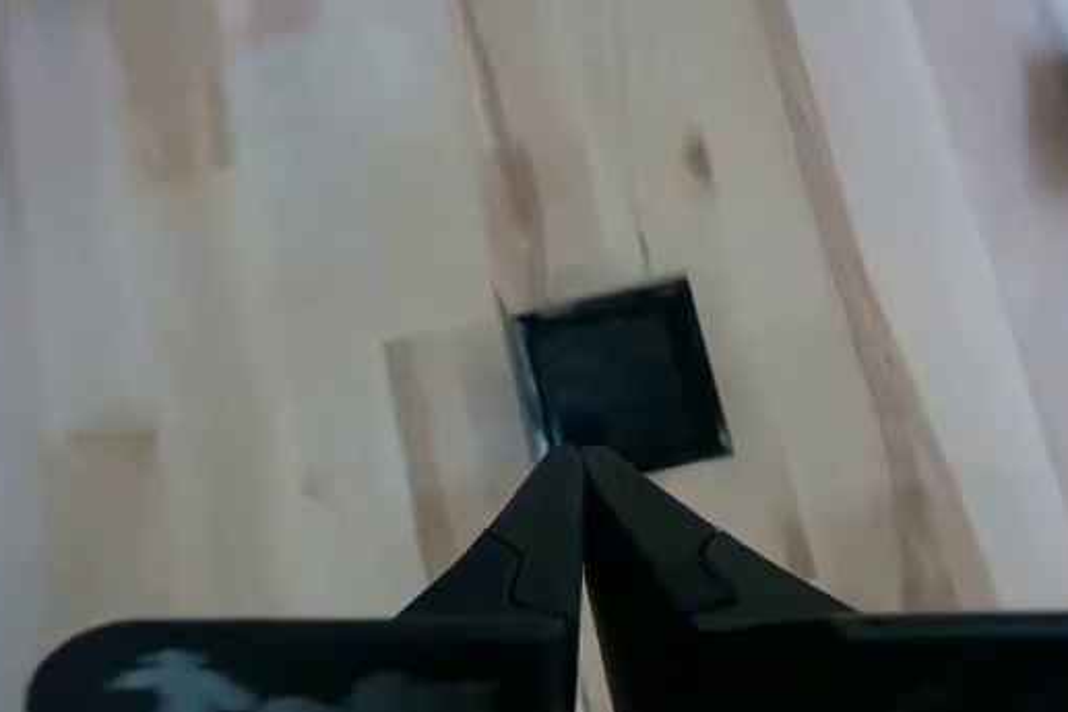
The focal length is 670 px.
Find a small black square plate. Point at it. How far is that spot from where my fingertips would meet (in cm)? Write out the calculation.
Where the fingertips would meet: at (595, 482), depth: about 10.9 cm
Small black square plate: at (618, 382), depth: about 23.0 cm
Forward = object depth - fingertip depth = 23.0 - 10.9 = 12.1 cm
Right of the fingertips: about 2.0 cm
Down from the fingertips: about -1.3 cm
Total distance = sqrt(forward^2 + right^2 + down^2) = sqrt(12.1^2 + 2.0^2 + (-1.3)^2) = 12.3 cm
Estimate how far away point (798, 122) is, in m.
0.249
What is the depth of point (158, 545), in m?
0.239
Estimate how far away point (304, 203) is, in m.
0.254
